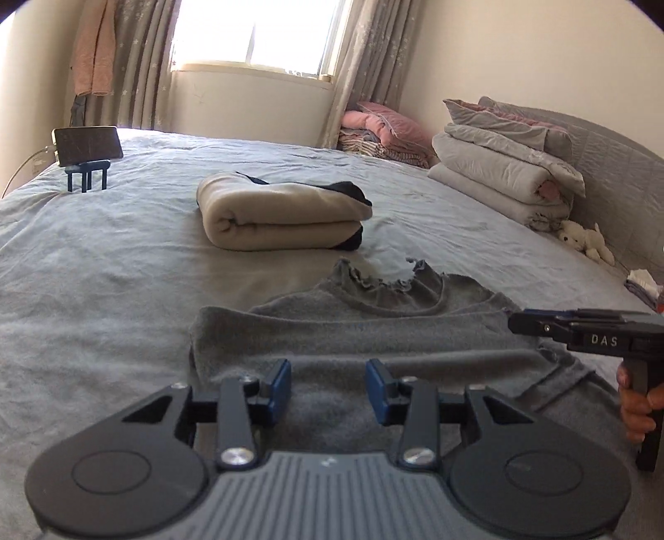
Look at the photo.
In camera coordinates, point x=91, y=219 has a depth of 29.4 centimeters.
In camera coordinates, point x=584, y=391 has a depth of 21.2 centimeters.
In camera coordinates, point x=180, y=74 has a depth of 156.2 centimeters.
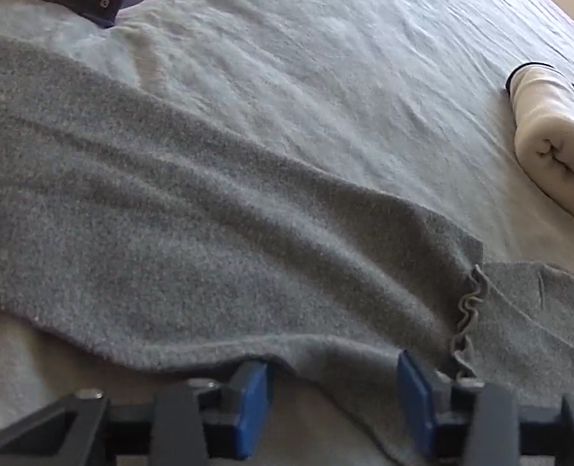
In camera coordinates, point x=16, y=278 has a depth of 13.6 centimeters.
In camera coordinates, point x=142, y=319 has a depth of 15.5 centimeters.
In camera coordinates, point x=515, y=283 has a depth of 27.5 centimeters.
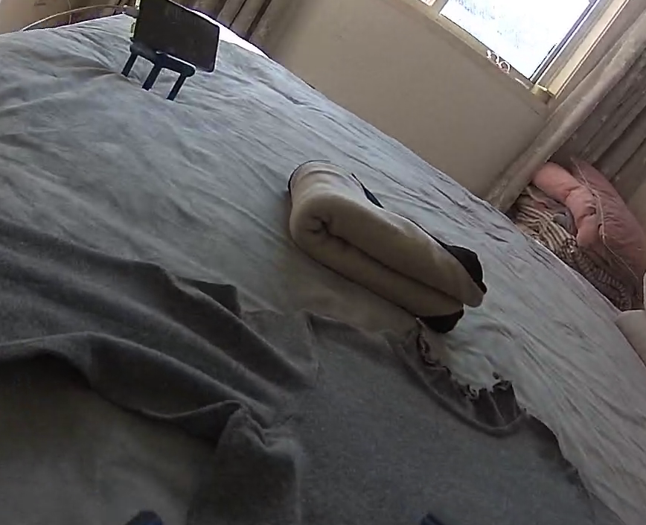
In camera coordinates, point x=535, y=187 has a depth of 240.7 centimeters.
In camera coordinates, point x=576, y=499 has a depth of 40.3 centimeters.
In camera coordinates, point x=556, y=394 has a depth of 58.9 centimeters.
